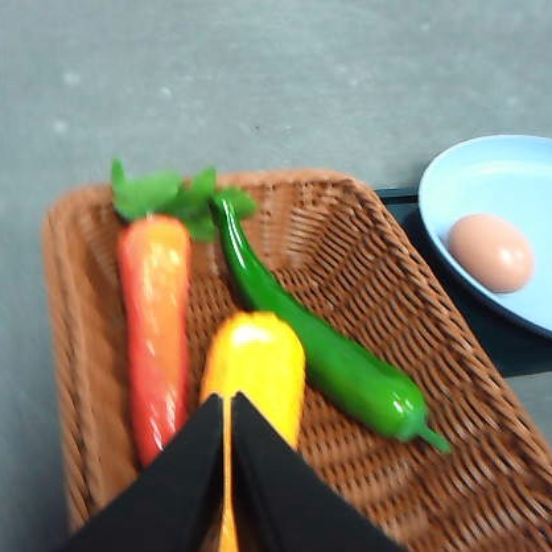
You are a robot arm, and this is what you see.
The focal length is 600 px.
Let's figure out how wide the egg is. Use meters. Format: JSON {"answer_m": 0.059}
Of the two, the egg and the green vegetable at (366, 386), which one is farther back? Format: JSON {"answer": "egg"}
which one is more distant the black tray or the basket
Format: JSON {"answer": "black tray"}
